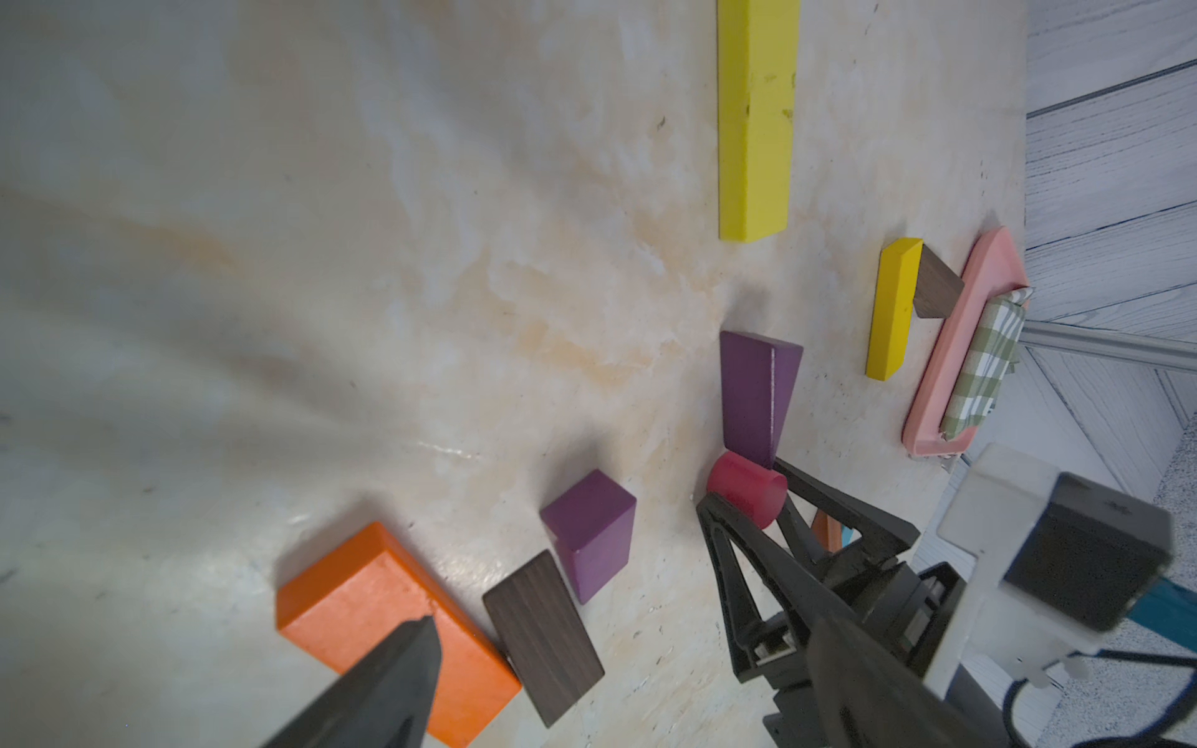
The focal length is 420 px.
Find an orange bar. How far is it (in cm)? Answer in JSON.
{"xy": [368, 588], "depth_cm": 11.4}
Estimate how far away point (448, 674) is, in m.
0.141
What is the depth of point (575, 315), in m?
0.144
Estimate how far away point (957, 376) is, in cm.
49.3
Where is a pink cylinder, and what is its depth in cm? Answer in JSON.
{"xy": [742, 481], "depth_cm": 21.4}
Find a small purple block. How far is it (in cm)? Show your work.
Location: (758, 362)
Edge pixels: (722, 391), (787, 408)
Size in the image = sqrt((787 - 722)**2 + (408 - 391)**2) = 67 px
True size ~ 3.0 cm
Distance = focal length * true size / size in the image = 420 * 3.0 / 67 = 18.8 cm
